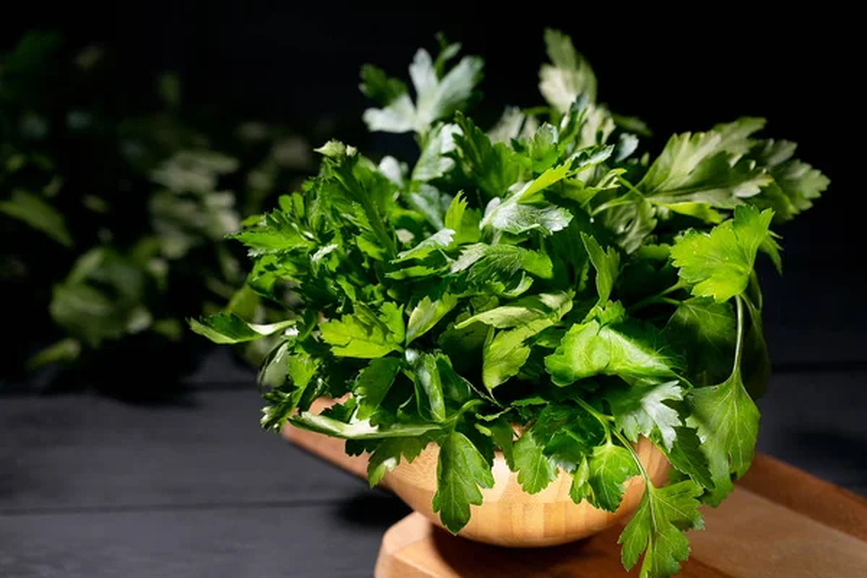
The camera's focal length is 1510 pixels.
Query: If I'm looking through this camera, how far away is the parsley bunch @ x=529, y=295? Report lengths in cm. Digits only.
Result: 61.0
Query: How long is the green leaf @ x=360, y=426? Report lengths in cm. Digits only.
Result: 5.8
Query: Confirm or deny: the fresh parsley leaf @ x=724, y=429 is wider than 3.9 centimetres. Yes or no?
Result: No.
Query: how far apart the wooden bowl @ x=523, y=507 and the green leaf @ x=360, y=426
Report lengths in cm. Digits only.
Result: 8.0
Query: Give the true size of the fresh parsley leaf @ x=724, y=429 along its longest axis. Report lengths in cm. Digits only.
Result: 4.4
